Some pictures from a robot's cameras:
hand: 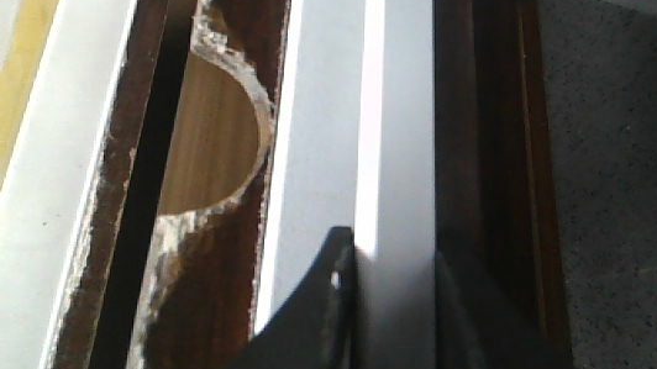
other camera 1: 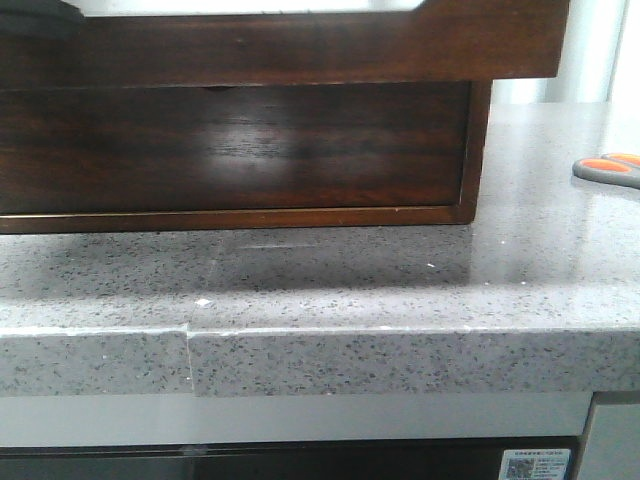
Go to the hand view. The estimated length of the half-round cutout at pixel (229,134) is thirty millimetres.
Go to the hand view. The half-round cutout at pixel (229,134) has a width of eighteen millimetres.
